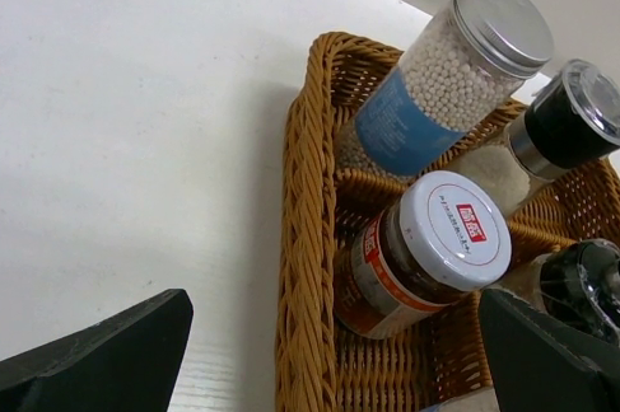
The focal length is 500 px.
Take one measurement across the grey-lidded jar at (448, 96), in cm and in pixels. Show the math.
Actual size: about 5.5 cm
Edges: (402, 55), (477, 122)
Size in the image = sqrt((477 - 402)^2 + (122 - 55)^2) = 101 px
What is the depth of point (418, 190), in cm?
23.4
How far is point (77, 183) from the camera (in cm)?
26.4
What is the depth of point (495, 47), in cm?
23.4
